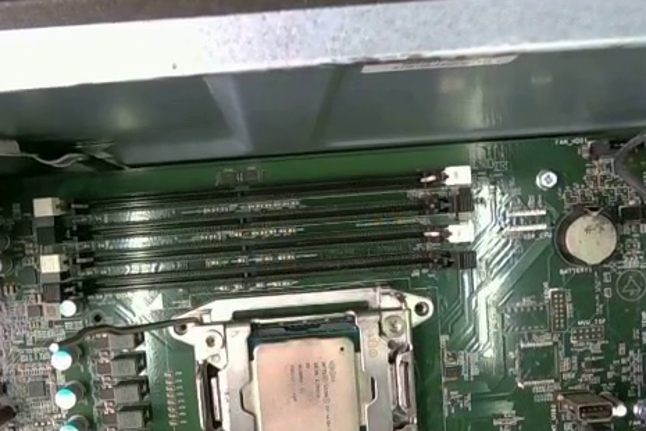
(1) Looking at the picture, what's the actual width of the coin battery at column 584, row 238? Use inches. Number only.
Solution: 0.9
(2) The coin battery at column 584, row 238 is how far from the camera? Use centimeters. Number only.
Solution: 20.9
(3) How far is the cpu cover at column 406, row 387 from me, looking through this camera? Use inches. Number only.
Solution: 8.3
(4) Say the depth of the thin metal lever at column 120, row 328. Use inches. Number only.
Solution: 8.2
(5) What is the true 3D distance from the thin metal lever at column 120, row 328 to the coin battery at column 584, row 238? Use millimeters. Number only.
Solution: 181
